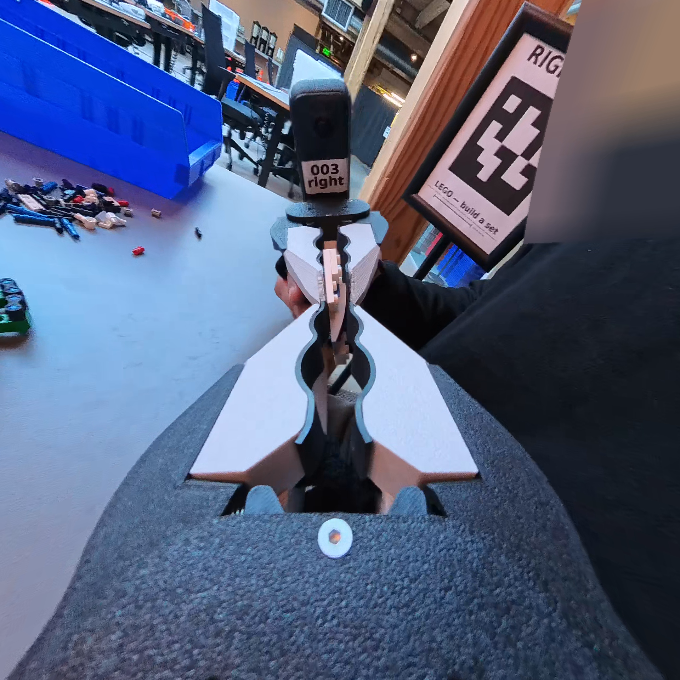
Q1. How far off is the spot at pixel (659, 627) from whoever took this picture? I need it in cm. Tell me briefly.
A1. The spot at pixel (659, 627) appears at a camera distance of 11.3 cm.

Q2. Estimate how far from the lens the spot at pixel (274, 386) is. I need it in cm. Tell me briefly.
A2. The distance between the lens and the spot at pixel (274, 386) is 8.7 cm.

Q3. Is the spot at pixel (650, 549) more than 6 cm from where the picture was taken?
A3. yep

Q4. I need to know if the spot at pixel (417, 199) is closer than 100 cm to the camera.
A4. yep

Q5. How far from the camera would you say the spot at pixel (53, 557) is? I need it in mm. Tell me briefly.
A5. In this image, the depth of the spot at pixel (53, 557) is roughly 118 mm.

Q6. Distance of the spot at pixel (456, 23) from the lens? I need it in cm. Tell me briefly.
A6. In camera coordinates, the spot at pixel (456, 23) has a depth of 54.5 cm.

